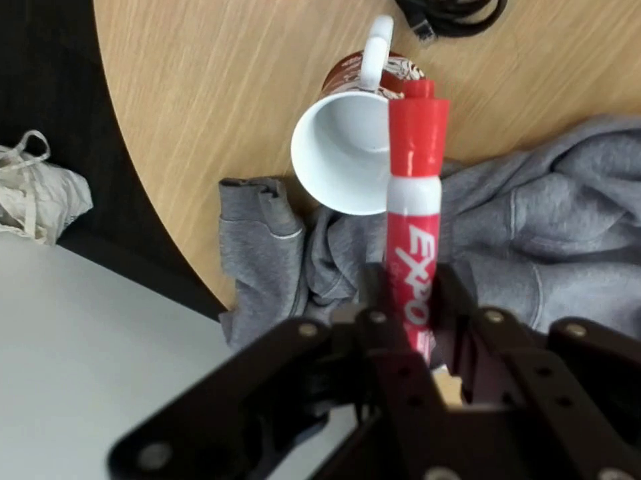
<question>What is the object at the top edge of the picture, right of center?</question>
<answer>It is a black cable with a metal connector on its end.</answer>
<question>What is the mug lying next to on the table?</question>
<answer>The mug is lying next to a gray piece of clothing.</answer>
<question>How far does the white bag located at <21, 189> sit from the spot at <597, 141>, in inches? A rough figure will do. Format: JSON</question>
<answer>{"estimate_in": 58}</answer>
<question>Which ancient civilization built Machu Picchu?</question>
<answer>Machu Picchu was built by the Inca civilization in the 15th century.</answer>
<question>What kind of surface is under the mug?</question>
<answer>The mug is on a light wood-grain tabletop with a curved edge.</answer>
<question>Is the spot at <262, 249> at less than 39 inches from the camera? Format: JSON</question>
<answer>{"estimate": true}</answer>
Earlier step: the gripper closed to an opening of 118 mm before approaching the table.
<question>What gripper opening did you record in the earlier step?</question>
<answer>The recorded gripper opening was 118 mm.</answer>
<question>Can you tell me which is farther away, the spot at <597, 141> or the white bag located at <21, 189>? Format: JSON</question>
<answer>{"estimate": "white bag located at <21, 189>"}</answer>
